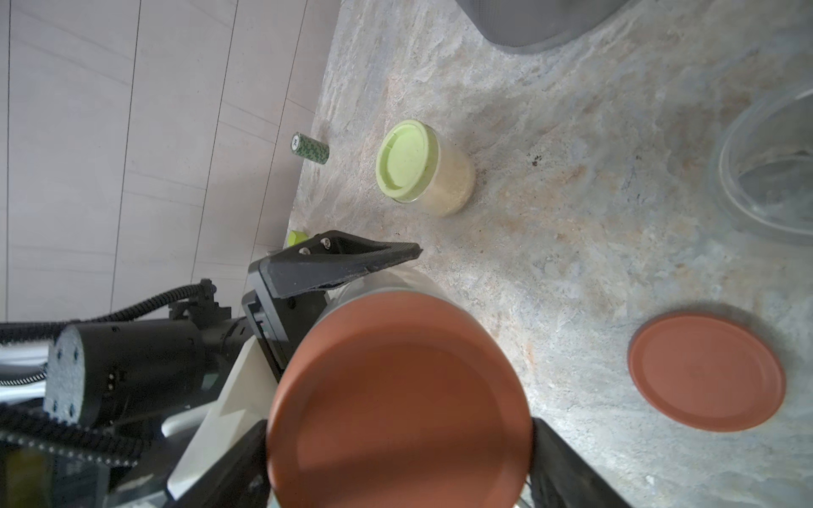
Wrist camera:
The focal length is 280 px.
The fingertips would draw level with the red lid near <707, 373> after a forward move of 10.5 centimetres.
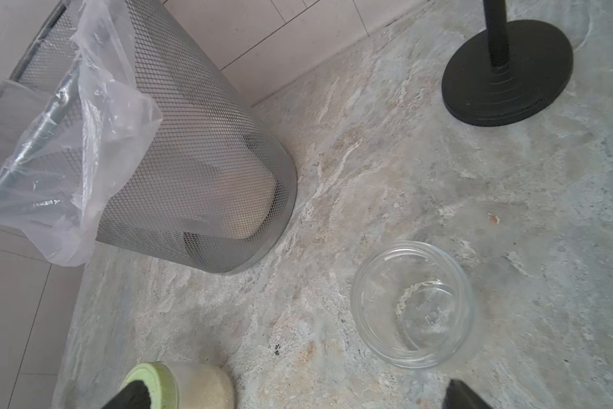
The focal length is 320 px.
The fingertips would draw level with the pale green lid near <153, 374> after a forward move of 15.8 centimetres.
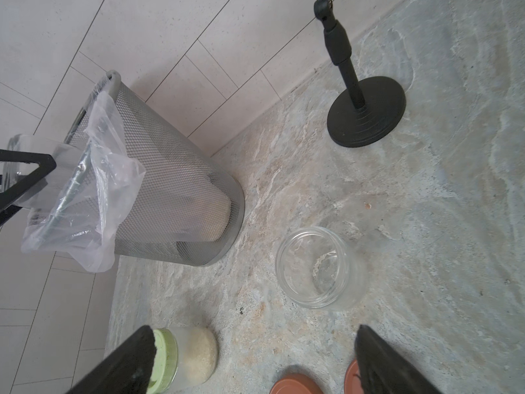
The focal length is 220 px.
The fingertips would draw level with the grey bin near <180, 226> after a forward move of 26.4 centimetres.
